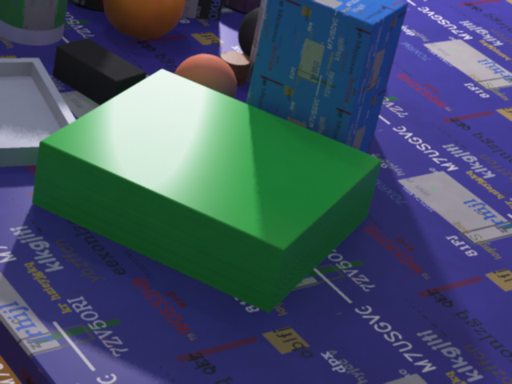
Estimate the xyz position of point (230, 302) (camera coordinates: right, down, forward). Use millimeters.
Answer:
(-19, 79, 1018)

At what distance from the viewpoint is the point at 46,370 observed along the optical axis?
0.92m

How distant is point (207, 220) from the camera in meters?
1.01

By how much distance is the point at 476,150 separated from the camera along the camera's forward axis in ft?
4.26

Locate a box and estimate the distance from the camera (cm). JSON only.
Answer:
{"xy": [94, 70], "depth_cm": 122.8}

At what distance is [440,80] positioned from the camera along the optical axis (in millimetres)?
1416

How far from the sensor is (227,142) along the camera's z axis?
1.11 meters

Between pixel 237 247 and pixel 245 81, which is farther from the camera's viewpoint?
pixel 245 81

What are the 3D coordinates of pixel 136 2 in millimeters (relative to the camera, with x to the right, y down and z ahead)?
(-111, -175, 1322)

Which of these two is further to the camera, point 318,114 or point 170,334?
point 318,114

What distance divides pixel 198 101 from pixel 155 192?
0.16 m

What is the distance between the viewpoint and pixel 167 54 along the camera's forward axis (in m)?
1.35

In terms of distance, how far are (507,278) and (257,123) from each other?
0.23 metres

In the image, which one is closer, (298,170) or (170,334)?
(170,334)

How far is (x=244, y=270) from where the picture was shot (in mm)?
1010

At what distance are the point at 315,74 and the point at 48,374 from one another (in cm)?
35.6

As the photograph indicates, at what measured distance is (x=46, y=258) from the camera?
40.24 inches

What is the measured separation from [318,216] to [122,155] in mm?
153
